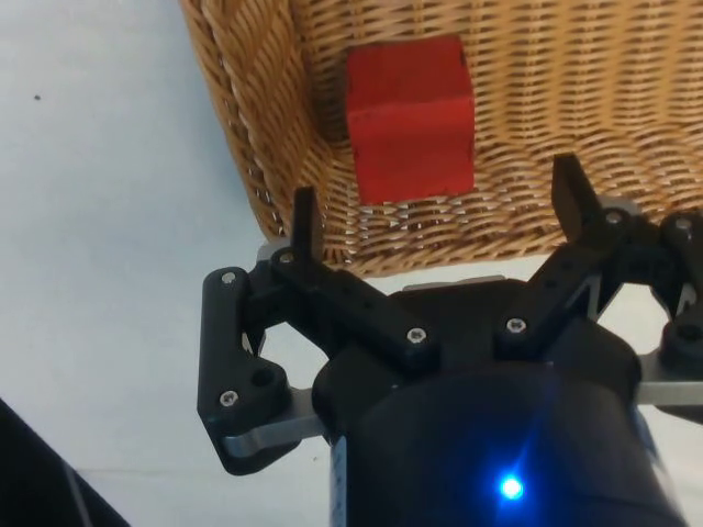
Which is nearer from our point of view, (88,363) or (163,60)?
(163,60)

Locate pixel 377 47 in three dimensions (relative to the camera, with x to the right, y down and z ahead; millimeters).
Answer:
(10, -99, 292)

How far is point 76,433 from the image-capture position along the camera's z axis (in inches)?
22.54

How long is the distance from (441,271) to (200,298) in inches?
6.32

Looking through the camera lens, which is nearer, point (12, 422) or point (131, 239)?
point (131, 239)

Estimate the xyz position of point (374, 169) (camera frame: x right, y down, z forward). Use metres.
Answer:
(0.008, -0.044, 0.280)

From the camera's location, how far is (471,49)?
29.8 centimetres

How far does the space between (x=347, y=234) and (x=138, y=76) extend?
12.5 centimetres

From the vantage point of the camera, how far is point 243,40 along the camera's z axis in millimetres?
250

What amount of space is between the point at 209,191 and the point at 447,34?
0.158 metres

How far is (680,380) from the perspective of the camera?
0.141m

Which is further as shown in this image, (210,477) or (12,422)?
(210,477)

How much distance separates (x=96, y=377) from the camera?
509 millimetres

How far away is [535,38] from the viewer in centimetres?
29.6

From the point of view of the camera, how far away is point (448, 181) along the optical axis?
0.932 ft

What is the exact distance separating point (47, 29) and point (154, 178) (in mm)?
91

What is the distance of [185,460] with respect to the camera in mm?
618
